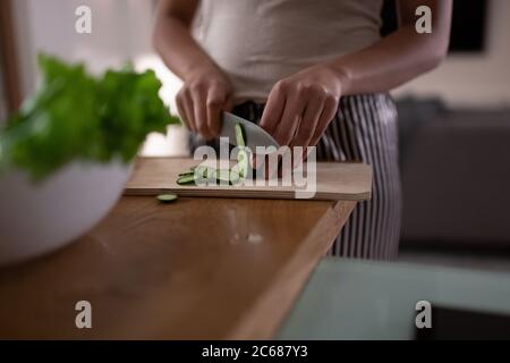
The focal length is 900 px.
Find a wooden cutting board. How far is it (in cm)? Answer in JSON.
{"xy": [326, 183], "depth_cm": 132.7}
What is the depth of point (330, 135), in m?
1.551
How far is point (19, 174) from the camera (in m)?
0.951
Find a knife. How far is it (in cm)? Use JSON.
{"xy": [248, 131], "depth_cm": 132.9}
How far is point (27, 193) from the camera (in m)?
0.970
